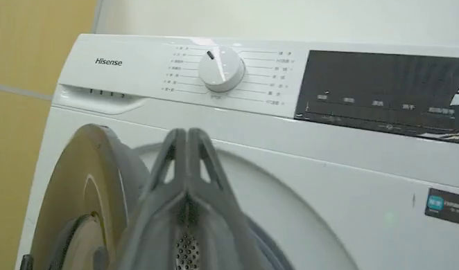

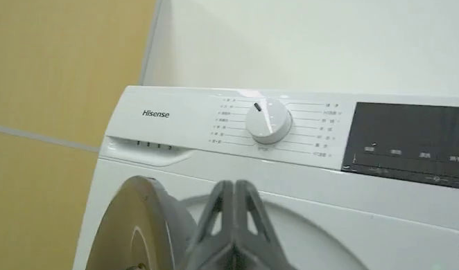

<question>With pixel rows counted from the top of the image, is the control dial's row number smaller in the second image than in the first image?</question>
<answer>no</answer>
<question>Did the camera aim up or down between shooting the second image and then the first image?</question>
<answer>down</answer>
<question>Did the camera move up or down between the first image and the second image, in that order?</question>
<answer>up</answer>
